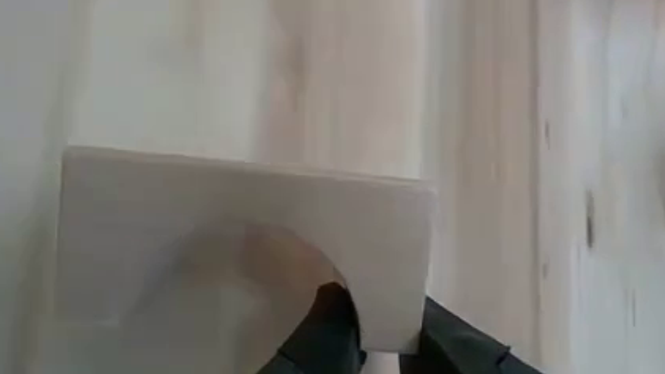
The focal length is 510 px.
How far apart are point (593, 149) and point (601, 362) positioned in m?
0.060

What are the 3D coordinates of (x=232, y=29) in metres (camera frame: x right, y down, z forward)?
(-0.026, -0.041, 0.137)

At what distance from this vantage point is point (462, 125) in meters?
0.143

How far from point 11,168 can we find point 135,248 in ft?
0.193

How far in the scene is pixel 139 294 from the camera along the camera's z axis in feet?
0.275

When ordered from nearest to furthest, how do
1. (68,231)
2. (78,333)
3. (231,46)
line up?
(68,231)
(78,333)
(231,46)

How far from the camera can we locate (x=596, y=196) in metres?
0.146

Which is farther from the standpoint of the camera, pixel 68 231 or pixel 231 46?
pixel 231 46

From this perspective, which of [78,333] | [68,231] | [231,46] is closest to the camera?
[68,231]

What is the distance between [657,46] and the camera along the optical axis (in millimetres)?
161

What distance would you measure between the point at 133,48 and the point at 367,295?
0.295ft

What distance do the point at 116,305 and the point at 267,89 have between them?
0.233 feet

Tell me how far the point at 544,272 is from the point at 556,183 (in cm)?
2.5

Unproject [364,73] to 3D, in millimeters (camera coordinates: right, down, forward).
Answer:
(8, -30, 141)

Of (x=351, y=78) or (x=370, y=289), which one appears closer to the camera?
(x=370, y=289)

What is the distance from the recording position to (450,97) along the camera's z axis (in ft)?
0.474

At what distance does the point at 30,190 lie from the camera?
0.390 ft

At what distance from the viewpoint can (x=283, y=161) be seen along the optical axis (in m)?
0.132

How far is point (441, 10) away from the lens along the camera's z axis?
5.90 inches

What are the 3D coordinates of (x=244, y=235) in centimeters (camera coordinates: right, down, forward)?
(-1.4, 0.8, 8.3)

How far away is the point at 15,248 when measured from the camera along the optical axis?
11.6 centimetres

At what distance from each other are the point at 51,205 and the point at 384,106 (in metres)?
0.086
